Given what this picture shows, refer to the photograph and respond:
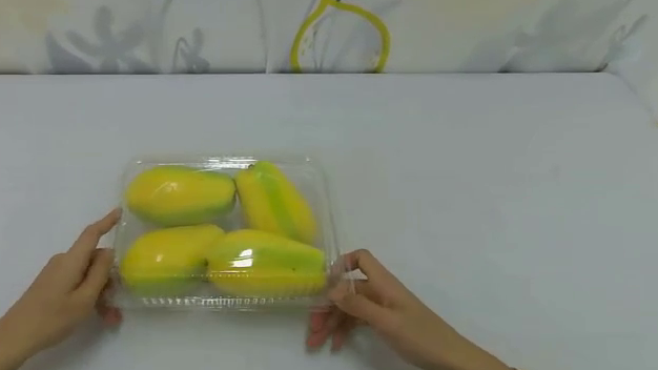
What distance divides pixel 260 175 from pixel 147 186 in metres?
0.11

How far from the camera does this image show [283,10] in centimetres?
61.0

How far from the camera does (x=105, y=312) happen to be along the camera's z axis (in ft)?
1.40

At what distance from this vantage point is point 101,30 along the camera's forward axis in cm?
57.9

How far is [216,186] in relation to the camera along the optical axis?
477mm

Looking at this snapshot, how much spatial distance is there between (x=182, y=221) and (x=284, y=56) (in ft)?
1.05

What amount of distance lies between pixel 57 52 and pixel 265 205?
38.6 cm

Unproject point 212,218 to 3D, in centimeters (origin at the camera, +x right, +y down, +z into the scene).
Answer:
(-11.3, 3.7, 47.8)

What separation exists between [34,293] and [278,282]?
0.671 feet

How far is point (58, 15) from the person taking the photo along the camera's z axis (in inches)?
21.59

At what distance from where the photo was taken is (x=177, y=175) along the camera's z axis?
47.0cm

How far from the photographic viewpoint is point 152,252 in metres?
0.45

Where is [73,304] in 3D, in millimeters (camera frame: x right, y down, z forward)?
(-207, 111, 383)

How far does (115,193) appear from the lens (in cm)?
46.5

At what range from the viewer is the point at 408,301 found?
17.02 inches

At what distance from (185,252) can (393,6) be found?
414mm

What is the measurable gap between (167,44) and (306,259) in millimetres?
378

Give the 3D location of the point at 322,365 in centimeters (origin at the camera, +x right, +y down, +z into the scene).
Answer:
(-0.8, 18.0, 47.9)
